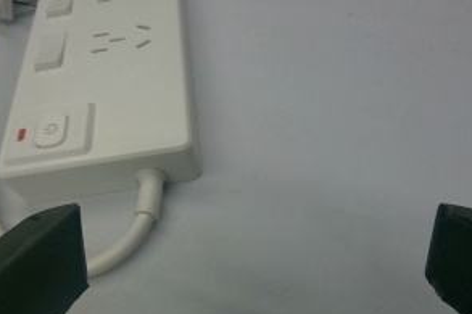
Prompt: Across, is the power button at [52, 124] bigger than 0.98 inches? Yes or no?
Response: No.

